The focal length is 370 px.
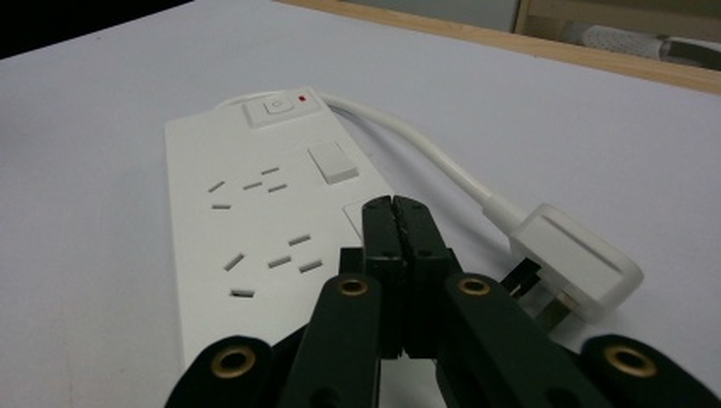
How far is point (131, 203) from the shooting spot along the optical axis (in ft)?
0.617

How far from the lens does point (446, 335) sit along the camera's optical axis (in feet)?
0.223

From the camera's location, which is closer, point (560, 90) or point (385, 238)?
point (385, 238)

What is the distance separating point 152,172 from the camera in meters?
0.206

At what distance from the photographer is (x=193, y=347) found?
0.090 m

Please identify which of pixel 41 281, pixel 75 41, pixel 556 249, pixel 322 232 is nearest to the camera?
pixel 556 249

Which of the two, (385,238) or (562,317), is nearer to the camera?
(385,238)

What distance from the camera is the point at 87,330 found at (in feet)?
0.446

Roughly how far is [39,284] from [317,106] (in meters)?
0.146

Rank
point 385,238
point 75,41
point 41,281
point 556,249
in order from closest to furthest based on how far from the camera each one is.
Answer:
point 385,238, point 556,249, point 41,281, point 75,41

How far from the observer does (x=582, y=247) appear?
0.359 feet

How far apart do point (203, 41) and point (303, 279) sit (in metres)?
0.327

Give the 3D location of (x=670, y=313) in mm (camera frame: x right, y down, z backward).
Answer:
(109, 39, -128)

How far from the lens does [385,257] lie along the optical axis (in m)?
0.075

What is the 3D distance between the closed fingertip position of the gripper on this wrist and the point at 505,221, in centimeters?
4.9

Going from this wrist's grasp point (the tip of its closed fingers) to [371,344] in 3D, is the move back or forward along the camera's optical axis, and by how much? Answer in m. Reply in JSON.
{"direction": "back", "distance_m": 0.059}

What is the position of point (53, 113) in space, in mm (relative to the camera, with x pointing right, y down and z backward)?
(-221, -65, -265)

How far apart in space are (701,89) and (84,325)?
40.8cm

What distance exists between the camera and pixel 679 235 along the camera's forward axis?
153mm

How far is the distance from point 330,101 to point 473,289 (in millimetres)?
197

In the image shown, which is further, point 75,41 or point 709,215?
point 75,41

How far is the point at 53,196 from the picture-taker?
0.195m

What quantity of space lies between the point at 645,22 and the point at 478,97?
48.48 inches

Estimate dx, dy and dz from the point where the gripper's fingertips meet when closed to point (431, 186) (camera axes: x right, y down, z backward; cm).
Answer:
(2.7, -1.5, -7.2)

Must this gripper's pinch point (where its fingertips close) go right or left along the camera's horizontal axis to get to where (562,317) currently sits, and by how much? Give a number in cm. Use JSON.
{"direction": "right", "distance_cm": 5.5}

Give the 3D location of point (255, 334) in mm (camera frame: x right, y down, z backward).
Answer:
(-27, 33, -94)

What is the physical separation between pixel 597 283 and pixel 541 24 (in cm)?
149.1
